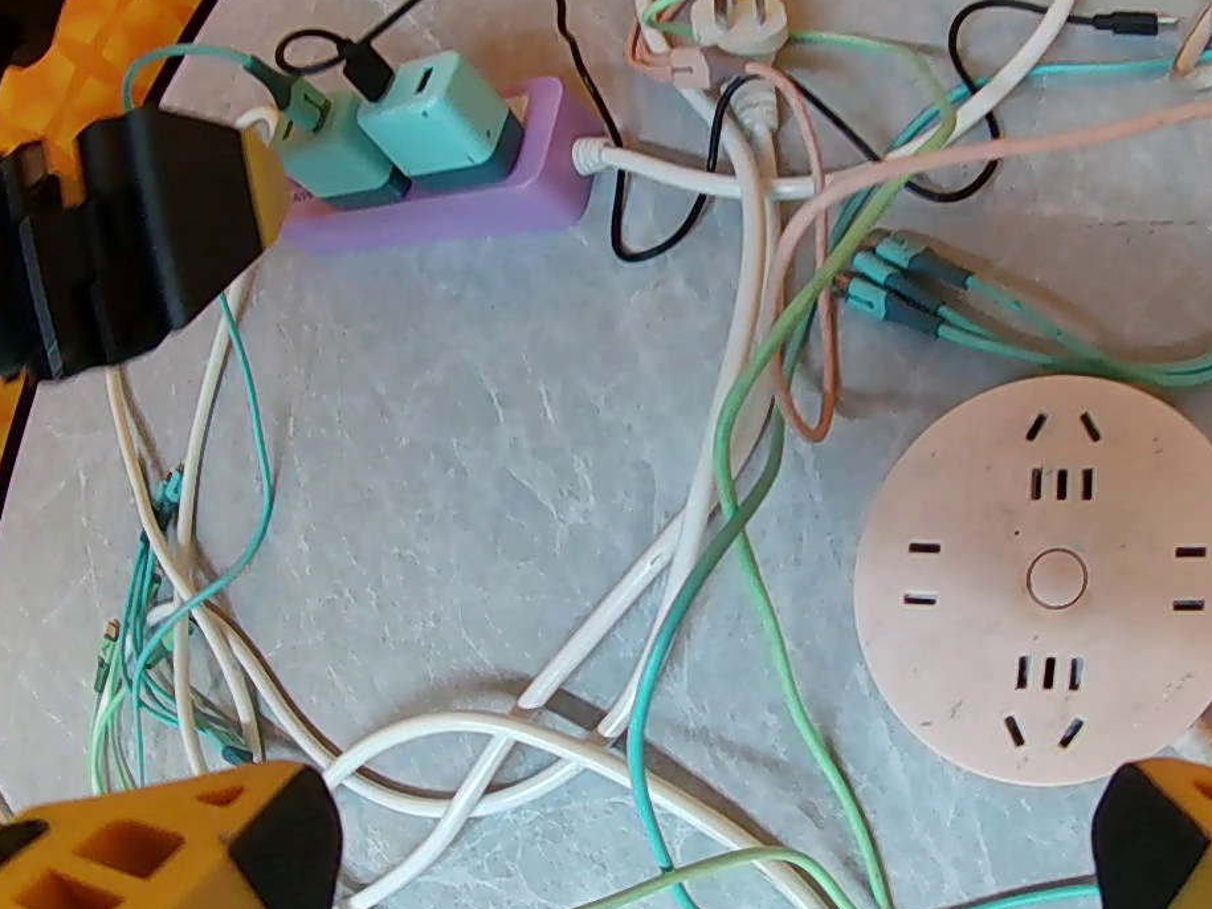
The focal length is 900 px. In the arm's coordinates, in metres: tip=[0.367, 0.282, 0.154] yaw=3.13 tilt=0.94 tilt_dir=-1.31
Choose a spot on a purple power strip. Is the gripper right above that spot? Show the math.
Purple power strip: at (542, 194)
Where the gripper would land: (904, 749)
Gap right in the image ≈ -0.105 m
Gap up in the image ≈ 0.185 m
Image right, in the arm's axes = (cos(yaw), sin(yaw)) = (cos(3.13), sin(3.13)) = (-1.000, 0.012)
Image up, in the arm's axes = (-sin(yaw), cos(yaw)) = (-0.012, -1.000)
Move = gap right * image right + gap up * image up = -0.105 * (-1.000, 0.012) + 0.185 * (-0.012, -1.000) = (0.103, -0.186) m
New position = tip + move = (0.367, 0.282) + (0.103, -0.186) = (0.470, 0.096) m
Length of the move = sqrt(0.103^2 + (-0.186)^2) = 0.213 m
Lined up (within 0.02 m)? 0.213 >= 0.02, so no
